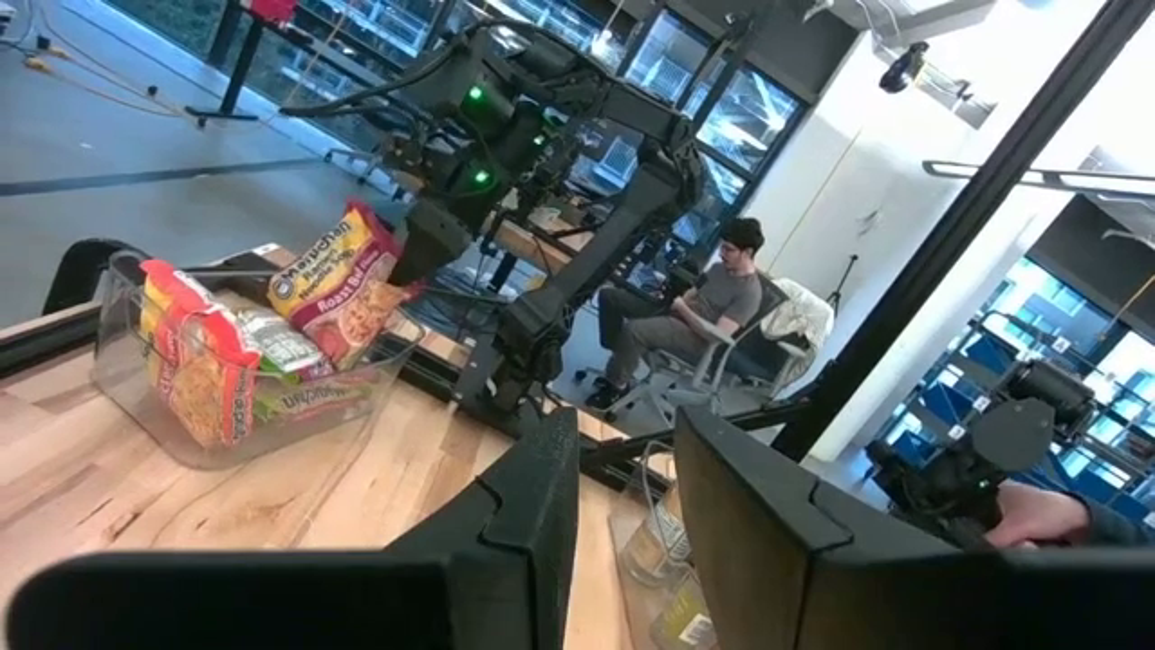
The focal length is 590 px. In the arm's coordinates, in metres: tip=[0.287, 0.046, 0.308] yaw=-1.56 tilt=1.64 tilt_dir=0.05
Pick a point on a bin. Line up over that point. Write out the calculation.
Bin: at (253, 362)
Where the gripper would land: below the image
Gap right in the image ≈ -0.181 m
Gap up in the image ≈ 0.314 m
Image right, in the arm's axes = (cos(yaw), sin(yaw)) = (cos(-1.56), sin(-1.56)) = (0.011, -1.000)
Image up, in the arm's axes = (-sin(yaw), cos(yaw)) = (1.000, 0.011)
Move = gap right · image right + gap up · image up = -0.181 · (0.011, -1.000) + 0.314 · (1.000, 0.011) = (0.312, 0.184) m
Goal = tip + move = (0.287, 0.046) + (0.312, 0.184) = (0.599, 0.230) m
Distance to move = √(0.312² + 0.184²) = 0.362 m
Lined up before moving (within 0.02 m)? 0.362 ≥ 0.02, so no
